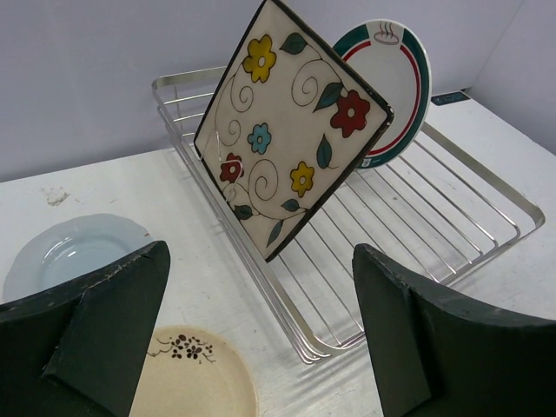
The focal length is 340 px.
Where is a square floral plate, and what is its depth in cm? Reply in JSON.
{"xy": [292, 119], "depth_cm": 34.8}
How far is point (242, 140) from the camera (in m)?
0.400
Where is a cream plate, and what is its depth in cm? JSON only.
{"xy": [387, 54], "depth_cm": 45.3}
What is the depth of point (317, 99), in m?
0.324
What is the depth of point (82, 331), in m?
0.085
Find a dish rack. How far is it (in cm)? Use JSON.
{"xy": [431, 208], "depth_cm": 51.3}
